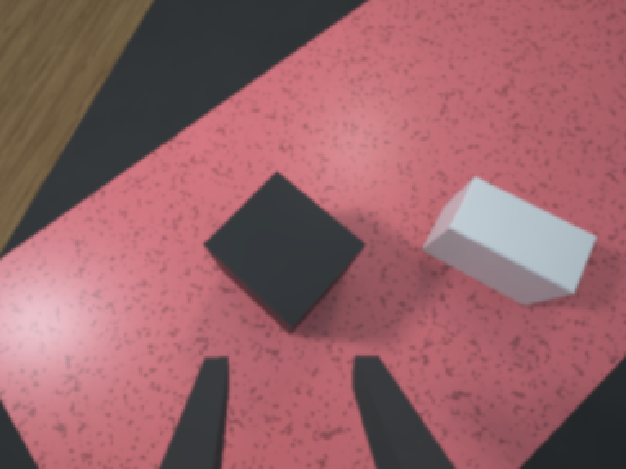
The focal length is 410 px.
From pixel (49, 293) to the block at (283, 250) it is 0.168 metres.
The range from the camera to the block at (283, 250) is 0.202 metres.
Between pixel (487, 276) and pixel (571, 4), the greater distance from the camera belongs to pixel (571, 4).
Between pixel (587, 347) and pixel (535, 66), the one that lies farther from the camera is pixel (535, 66).
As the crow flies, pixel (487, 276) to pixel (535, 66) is 0.178 metres.
